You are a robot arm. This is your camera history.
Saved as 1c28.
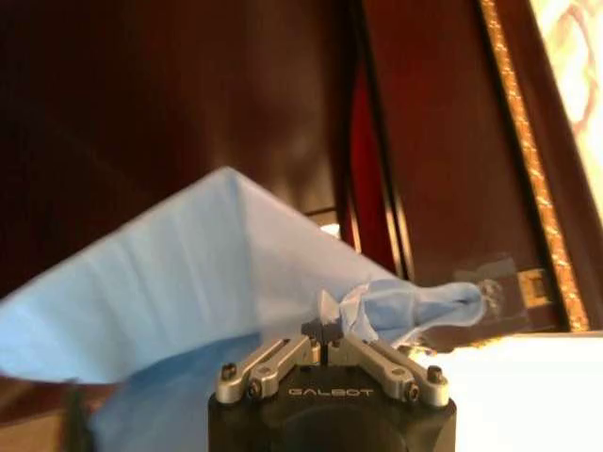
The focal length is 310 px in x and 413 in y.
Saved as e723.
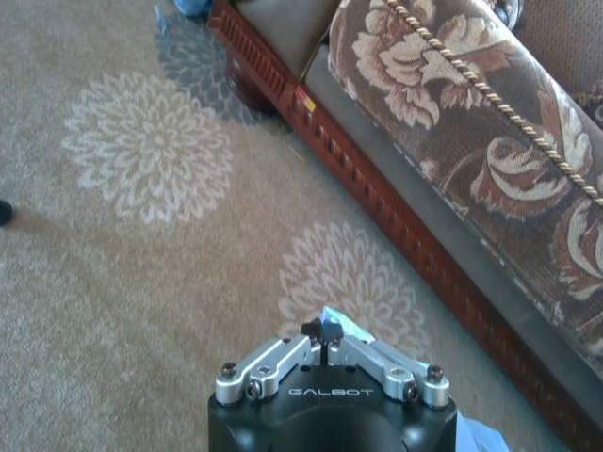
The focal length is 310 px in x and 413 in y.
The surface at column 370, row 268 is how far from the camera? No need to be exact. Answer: About 816 millimetres from the camera.
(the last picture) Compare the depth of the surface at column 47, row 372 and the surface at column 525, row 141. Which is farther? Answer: That would be the surface at column 525, row 141.
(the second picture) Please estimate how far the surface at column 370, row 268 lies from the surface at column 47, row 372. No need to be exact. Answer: It comes to 665 millimetres.
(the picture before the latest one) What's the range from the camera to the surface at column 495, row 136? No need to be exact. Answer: Depth: 313 millimetres.
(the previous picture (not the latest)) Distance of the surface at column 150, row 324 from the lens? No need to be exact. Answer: Around 261 millimetres.
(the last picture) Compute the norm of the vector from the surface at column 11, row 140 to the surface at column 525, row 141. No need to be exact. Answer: Roughly 868 millimetres.
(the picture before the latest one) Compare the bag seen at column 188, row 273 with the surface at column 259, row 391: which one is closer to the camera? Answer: Should be the surface at column 259, row 391.
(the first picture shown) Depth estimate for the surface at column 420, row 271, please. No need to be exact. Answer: It's 294 millimetres away.
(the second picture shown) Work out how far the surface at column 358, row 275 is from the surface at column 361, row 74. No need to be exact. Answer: Straight line: 371 millimetres.
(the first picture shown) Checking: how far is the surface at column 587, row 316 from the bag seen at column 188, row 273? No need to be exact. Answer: Around 336 millimetres, point to point.
